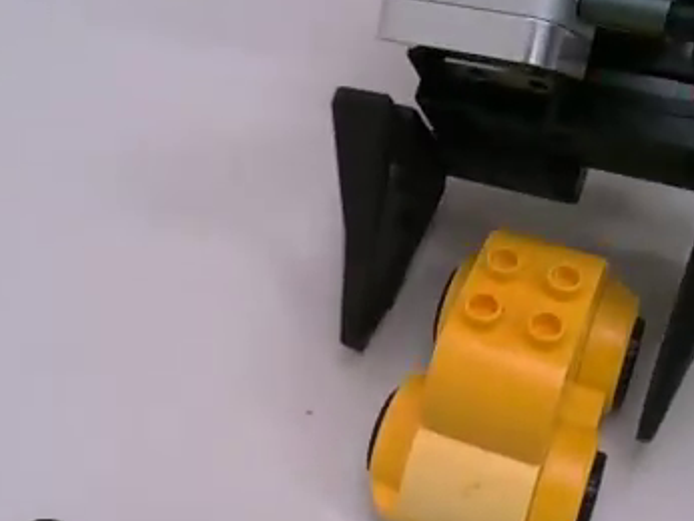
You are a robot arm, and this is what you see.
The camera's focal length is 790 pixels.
- which one is more distant the spot at pixel (67, 187) or the spot at pixel (43, 67)
- The spot at pixel (43, 67)
- How long would a straight line from the spot at pixel (656, 261) to the spot at pixel (378, 105) be? A rough figure will do.
- 11 cm
- Depth estimate for the spot at pixel (378, 105), please. A rough figure will do.
- 23 cm
